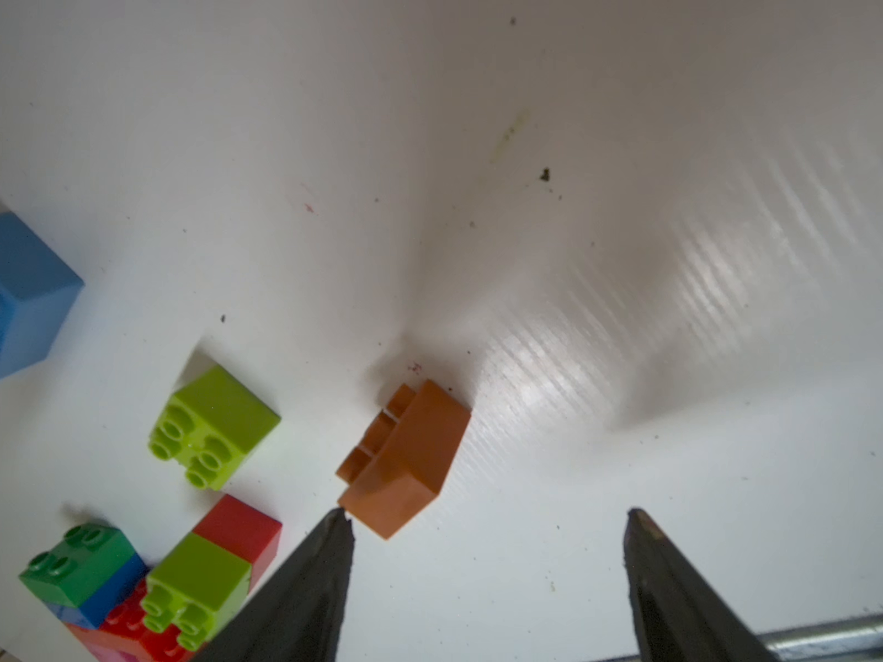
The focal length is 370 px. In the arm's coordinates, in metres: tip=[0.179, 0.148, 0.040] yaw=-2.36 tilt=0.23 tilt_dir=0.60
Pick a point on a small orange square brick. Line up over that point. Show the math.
Small orange square brick: at (408, 459)
Spot straight below the gripper: (510, 439)
Offset right in the picture: about -0.025 m
Offset up in the picture: about 0.012 m (as if seen from straight overhead; perspective puts the point's pixel below the landing spot)
Picture right, in the arm's axes = (cos(yaw), sin(yaw)) = (cos(-2.36), sin(-2.36)) = (-0.710, -0.704)
Picture up, in the arm's axes = (-sin(yaw), cos(yaw)) = (0.704, -0.710)
Move = offset right * picture right + offset up * picture up = -0.025 * (-0.710, -0.704) + 0.012 * (0.704, -0.710) = (0.026, 0.009) m
New position = tip + move = (0.179, 0.148) + (0.026, 0.009) = (0.205, 0.157) m
Distance to move = sqrt(0.026^2 + 0.009^2) = 0.028 m
Already lined up (within 0.02 m)? 0.028 >= 0.02, so no
